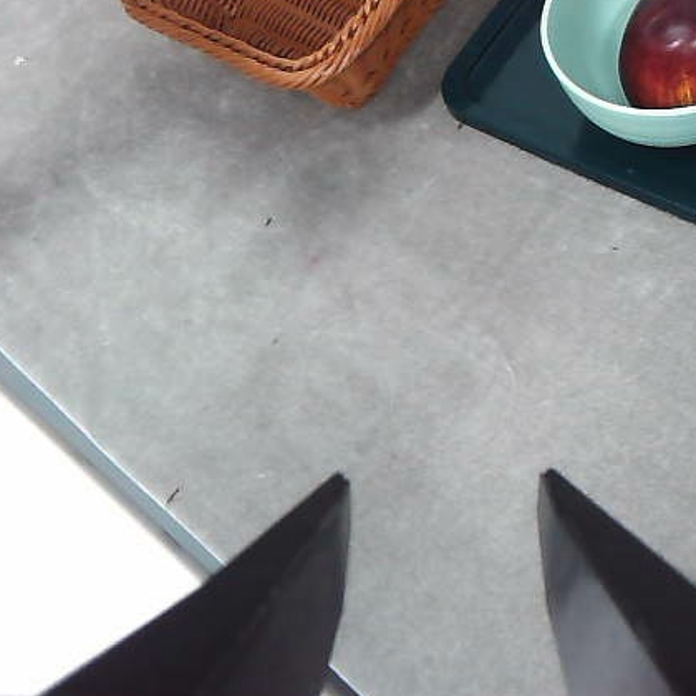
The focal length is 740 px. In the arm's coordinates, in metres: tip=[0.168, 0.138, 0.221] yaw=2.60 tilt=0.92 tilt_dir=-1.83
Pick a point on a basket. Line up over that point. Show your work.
Basket: at (297, 4)
Where the gripper would land: (617, 629)
Offset right in the image ~ -0.163 m
Offset up in the image ~ 0.382 m
Image right, in the arm's axes = (cos(yaw), sin(yaw)) = (cos(2.60), sin(2.60)) = (-0.857, 0.516)
Image up, in the arm's axes = (-sin(yaw), cos(yaw)) = (-0.516, -0.857)
Move = offset right * image right + offset up * image up = -0.163 * (-0.857, 0.516) + 0.382 * (-0.516, -0.857) = (-0.057, -0.411) m
Goal = tip + move = (0.168, 0.138) + (-0.057, -0.411) = (0.111, -0.273) m
Length of the move = sqrt((-0.057)**2 + (-0.411)**2) = 0.415 m
Lined up already (within 0.02 m)? 0.415 >= 0.02, so no
